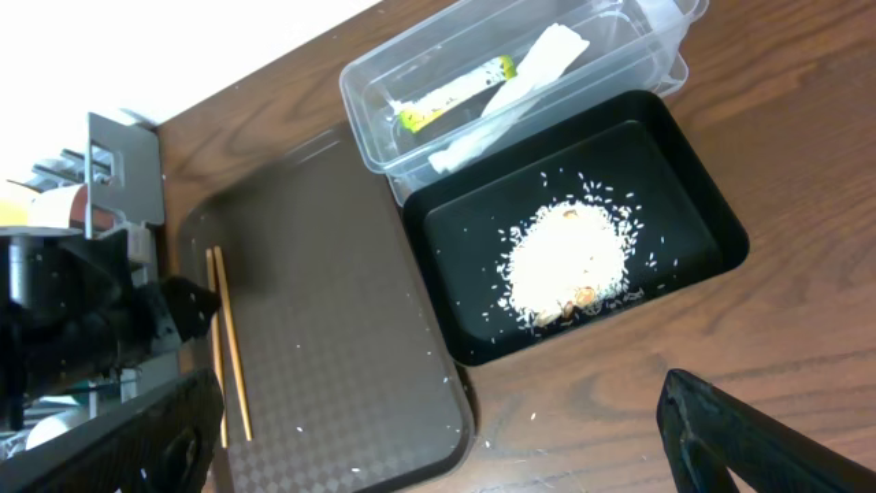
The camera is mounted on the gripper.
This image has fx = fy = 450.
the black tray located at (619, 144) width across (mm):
191
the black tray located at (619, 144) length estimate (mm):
280
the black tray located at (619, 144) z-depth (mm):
445
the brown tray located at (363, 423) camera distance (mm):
456
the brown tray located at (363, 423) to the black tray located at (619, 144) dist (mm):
385
